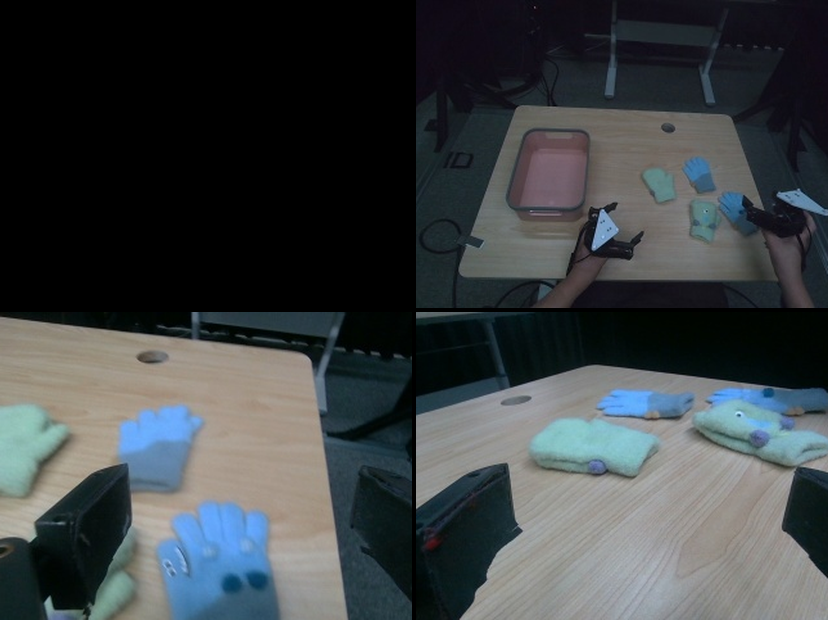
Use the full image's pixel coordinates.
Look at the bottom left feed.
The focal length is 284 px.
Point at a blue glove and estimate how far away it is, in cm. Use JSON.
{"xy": [159, 445], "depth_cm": 28.0}
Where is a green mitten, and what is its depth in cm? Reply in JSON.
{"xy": [7, 449], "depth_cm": 25.7}
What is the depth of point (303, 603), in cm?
19.2
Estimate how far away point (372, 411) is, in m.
1.409
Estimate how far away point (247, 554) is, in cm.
20.5
